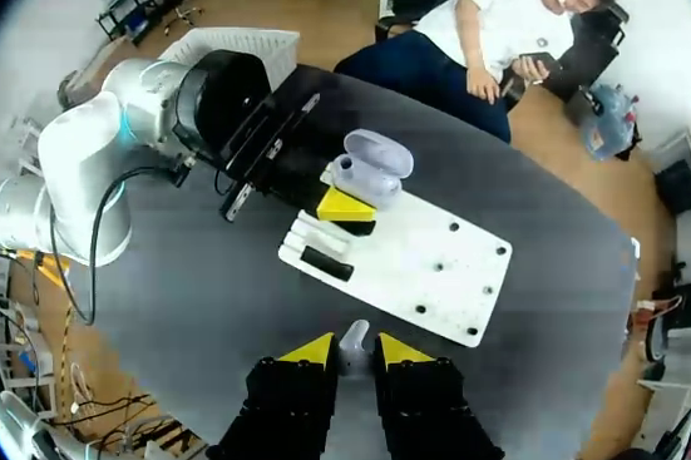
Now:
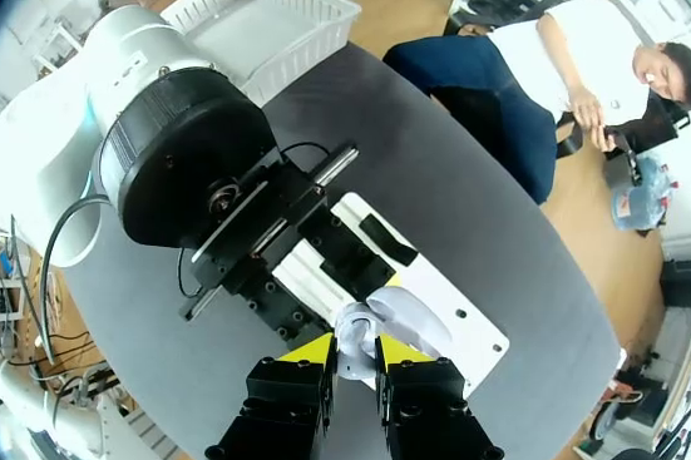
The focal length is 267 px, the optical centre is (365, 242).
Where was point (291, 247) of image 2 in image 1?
[297, 216]
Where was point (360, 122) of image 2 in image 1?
[325, 114]
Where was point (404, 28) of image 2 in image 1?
[344, 48]
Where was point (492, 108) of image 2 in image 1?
[436, 87]
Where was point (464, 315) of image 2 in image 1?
[457, 227]
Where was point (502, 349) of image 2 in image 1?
[506, 250]
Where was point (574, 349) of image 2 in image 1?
[581, 244]
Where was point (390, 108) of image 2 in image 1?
[344, 98]
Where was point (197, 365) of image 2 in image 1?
[236, 352]
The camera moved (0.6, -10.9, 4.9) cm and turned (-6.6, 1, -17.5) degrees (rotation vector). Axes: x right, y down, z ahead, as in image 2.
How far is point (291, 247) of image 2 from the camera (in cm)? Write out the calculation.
Match in image 1: (297, 216)
Lens distortion: small
Without the rotation = (297, 216) rotated by (6.6, -1, 17.5) degrees = (307, 164)
Disparity in y = 164 - 247 = -83 px
Pixels from centre = 164 - 242 = -78 px
Depth = (focal length · move down - pixels from centre · move ahead) / disparity = (267 · (-10.9) - (-78) · 4.9) / (-83) = (-2910.3 - (-382.2)) / (-83) = -2528.1 / (-83) = 30.5 cm
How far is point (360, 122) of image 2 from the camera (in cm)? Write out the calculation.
Match in image 1: (325, 114)
Lens distortion: too large to triangulate
Depth by eye ≈ 32.3 cm
